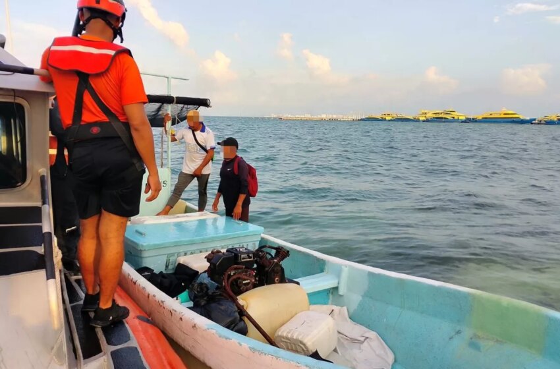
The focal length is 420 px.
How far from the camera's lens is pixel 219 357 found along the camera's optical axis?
2867mm

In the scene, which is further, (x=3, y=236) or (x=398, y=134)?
(x=398, y=134)

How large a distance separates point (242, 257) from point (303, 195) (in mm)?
11279

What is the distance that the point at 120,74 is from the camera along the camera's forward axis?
98.1 inches

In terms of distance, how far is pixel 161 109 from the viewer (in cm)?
706

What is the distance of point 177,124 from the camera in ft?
25.3

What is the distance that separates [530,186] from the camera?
1719cm

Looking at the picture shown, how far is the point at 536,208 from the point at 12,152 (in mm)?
14024

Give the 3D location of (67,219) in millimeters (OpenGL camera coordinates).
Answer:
(-2114, -351, -4137)

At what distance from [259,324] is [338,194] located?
40.0ft

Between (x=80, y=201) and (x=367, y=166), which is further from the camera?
(x=367, y=166)

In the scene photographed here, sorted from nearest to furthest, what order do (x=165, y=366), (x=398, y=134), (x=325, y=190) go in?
1. (x=165, y=366)
2. (x=325, y=190)
3. (x=398, y=134)

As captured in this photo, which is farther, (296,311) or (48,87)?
(296,311)

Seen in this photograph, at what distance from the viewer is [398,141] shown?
48125mm

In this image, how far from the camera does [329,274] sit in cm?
454

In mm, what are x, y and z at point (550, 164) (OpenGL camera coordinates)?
(16720, 1242, -25703)

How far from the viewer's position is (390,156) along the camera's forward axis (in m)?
30.3

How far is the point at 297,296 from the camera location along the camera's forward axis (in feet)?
12.3

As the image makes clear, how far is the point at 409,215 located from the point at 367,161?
47.4ft

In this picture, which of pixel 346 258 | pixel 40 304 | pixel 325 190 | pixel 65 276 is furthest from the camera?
pixel 325 190

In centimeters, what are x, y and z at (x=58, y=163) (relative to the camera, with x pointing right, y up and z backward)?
(-214, 20, -403)

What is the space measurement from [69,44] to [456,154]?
108 feet

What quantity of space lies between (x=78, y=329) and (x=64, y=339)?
0.67 metres
